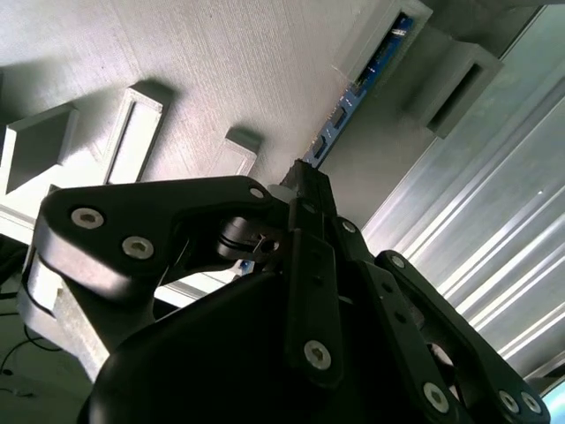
Input: Depth-wise, which is further back, the spot at pixel (436, 395) or the ram at pixel (357, 88)?
Output: ram at pixel (357, 88)
Input: Depth-wise, which is further back, the spot at pixel (513, 202) or the spot at pixel (168, 338)?
Output: spot at pixel (513, 202)
Input: Depth-wise, which is further back, the spot at pixel (509, 205) or the spot at pixel (59, 26)?
Output: spot at pixel (509, 205)
Input: How far is the spot at pixel (405, 162) from me, looking through this camera (inches)? Roughly is fine.
Output: 7
Input: The spot at pixel (295, 158) — depth (inches)? Roughly is fine.
Output: 7
Input: Straight-line distance, the ram at pixel (357, 88) to the spot at pixel (436, 395) (inches)? Roughly is fine.
Output: 5
